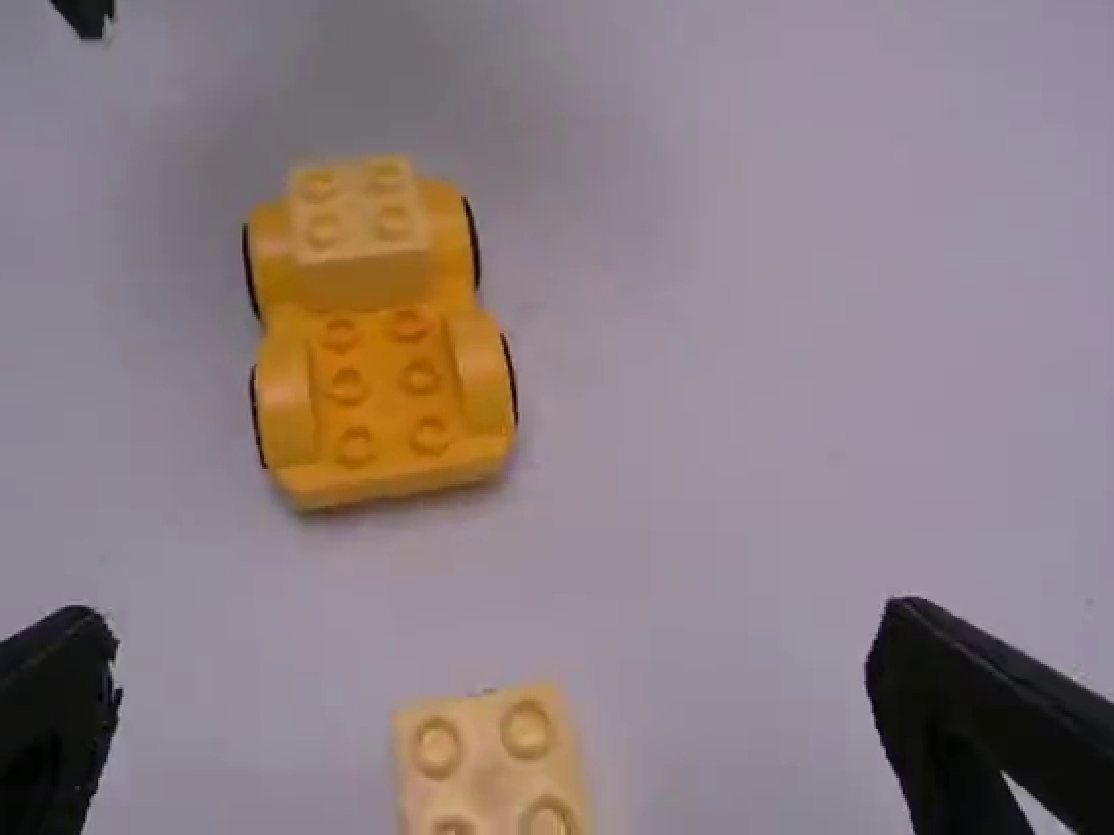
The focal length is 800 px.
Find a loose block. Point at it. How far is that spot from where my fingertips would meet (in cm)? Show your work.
Where the fingertips would meet: at (496, 649), depth: about 9.5 cm
Loose block: at (492, 762), depth: about 13.7 cm
Ahead = object depth - fingertip depth = 13.7 - 9.5 = 4.2 cm
Right of the fingertips: about 0.0 cm
Down from the fingertips: about 3.5 cm
Distance = sqrt(ahead^2 + right^2 + down^2) = sqrt(4.2^2 + 0.0^2 + 3.5^2) = 5.5 cm
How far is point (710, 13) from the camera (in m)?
0.331
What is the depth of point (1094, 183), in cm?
27.3
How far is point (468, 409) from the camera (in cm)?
17.7
